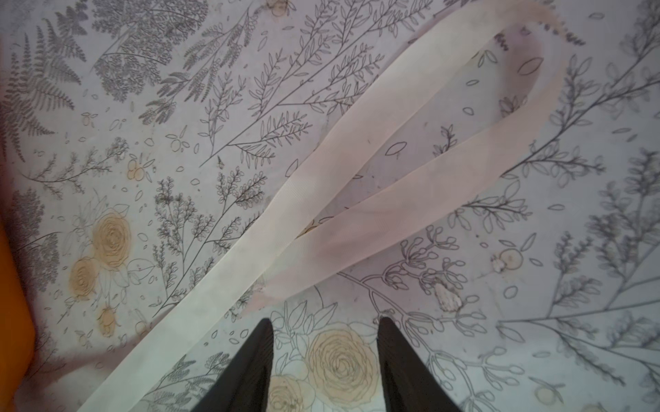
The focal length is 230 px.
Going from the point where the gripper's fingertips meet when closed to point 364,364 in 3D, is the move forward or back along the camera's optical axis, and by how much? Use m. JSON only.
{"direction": "forward", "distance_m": 0.025}

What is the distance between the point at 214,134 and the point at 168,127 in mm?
40

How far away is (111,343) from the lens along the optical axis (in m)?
0.17

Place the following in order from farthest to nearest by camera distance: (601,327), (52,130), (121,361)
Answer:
(52,130) > (121,361) > (601,327)

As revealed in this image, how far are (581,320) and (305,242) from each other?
12.6 centimetres

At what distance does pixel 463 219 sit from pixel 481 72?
0.07 meters

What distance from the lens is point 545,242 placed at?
101 millimetres

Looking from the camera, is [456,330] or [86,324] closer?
[456,330]

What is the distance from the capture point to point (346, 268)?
124 millimetres

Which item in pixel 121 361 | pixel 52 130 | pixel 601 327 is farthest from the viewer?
pixel 52 130

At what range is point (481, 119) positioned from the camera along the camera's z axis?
4.31 inches

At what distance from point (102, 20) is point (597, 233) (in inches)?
13.27

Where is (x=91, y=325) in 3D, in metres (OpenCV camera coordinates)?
(-0.176, 0.088, 0.173)

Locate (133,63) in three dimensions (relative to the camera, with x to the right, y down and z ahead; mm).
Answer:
(-144, -96, 172)

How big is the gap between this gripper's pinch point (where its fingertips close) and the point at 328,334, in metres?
0.04

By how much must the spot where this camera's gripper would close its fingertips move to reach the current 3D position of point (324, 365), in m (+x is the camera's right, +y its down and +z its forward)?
(0.000, 0.033, 0.031)

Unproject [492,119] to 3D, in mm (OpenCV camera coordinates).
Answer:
(78, -35, 108)

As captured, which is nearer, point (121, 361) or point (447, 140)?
point (447, 140)

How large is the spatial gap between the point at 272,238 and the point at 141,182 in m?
0.11

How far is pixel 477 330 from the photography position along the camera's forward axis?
106 mm

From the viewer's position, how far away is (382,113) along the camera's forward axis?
12.2 centimetres

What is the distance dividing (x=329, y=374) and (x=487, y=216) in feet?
0.36

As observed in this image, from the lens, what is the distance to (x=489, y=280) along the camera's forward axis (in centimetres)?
10.6

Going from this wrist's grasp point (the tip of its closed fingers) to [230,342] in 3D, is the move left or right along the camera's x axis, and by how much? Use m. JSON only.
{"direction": "left", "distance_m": 0.057}

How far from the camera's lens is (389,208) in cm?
11.9

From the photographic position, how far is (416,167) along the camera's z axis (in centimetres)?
11.6

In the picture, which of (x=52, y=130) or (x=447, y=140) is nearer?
(x=447, y=140)
